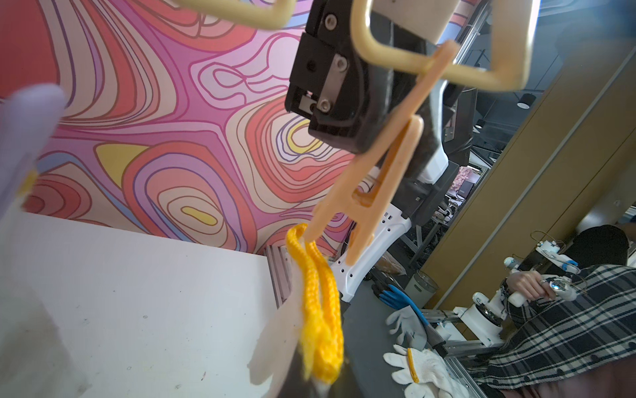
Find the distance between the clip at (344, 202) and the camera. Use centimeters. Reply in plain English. The range from the camera to the clip at (344, 202) is 8.1 centimetres.
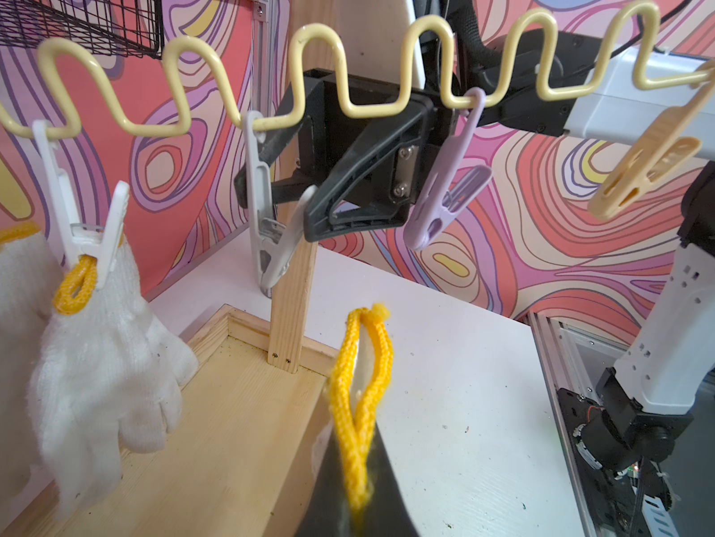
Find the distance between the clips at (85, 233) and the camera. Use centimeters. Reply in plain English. The range from the camera to the clips at (85, 233) is 14.3 centimetres.
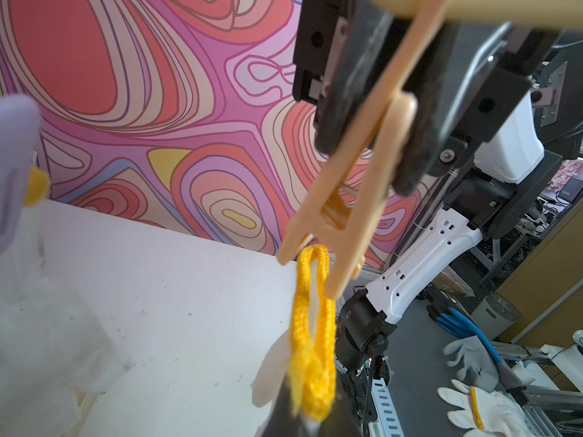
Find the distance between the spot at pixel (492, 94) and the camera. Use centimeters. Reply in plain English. The range from the camera to the spot at pixel (492, 94) is 10.5 centimetres.
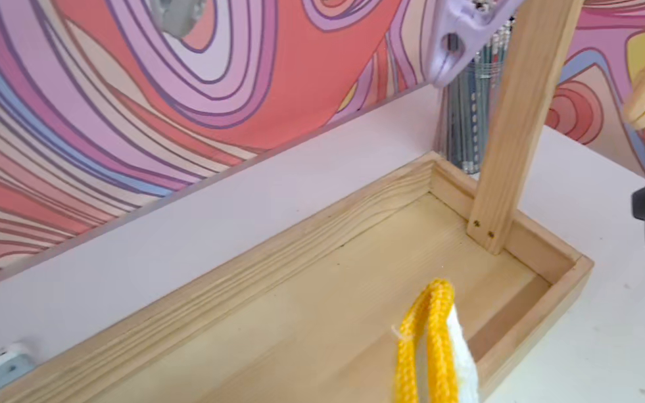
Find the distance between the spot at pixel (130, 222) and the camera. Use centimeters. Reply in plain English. The range from the camera to the spot at pixel (130, 222) is 58.8 centimetres.
